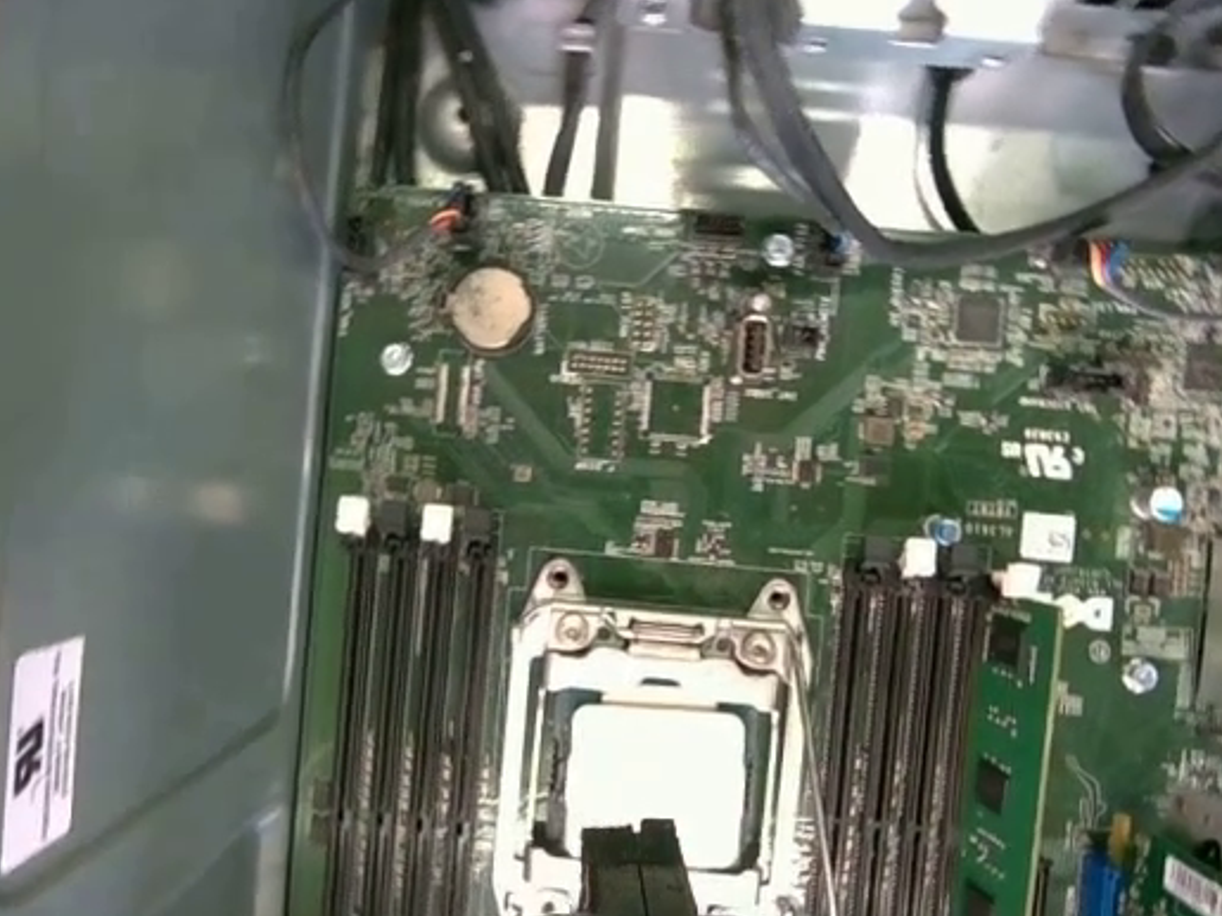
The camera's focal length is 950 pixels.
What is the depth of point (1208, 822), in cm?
20.1
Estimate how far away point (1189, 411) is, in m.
0.23
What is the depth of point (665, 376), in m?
0.24
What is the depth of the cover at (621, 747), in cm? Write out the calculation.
Real size ≈ 7.9 cm
Edge pixels: (501, 739), (816, 762)
Size in pixels = √((816 − 501)² + (762 − 739)²) = 316 px
Depth = focal length × real size / size in pixels = 950 × 7.9 / 316 = 23.8 cm
